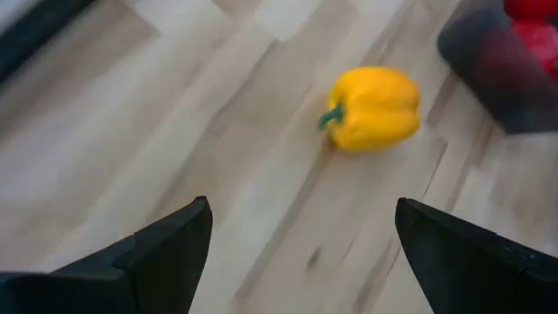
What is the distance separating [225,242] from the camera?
0.813 ft

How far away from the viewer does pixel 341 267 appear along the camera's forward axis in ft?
0.928

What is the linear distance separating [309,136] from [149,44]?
0.161 meters

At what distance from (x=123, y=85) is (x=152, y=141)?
1.97 inches

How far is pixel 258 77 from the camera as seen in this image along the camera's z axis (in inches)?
10.81

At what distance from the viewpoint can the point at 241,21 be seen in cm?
27.5

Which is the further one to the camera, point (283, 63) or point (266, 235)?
point (283, 63)

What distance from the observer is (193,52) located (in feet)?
0.841

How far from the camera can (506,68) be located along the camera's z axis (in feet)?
1.063

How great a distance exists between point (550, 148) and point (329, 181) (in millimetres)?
366

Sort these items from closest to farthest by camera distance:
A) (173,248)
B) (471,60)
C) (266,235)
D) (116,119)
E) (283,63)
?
(173,248)
(116,119)
(266,235)
(283,63)
(471,60)

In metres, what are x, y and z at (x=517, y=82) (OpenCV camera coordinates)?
(0.267, -0.084, 0.327)

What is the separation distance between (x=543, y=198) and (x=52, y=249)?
0.559 metres

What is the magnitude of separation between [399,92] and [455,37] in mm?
163

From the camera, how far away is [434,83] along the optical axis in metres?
0.353

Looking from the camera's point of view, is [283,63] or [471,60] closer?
[283,63]

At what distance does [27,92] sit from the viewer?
211 mm

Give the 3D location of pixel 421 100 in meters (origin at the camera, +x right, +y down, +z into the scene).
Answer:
(0.167, -0.066, 0.343)

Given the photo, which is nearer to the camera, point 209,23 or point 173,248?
point 173,248

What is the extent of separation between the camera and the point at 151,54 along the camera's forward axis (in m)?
0.244

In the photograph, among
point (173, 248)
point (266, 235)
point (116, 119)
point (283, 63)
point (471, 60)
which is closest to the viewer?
point (173, 248)

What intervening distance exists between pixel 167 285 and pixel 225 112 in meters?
0.202

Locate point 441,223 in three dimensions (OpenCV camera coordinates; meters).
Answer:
(0.045, 0.018, 0.081)
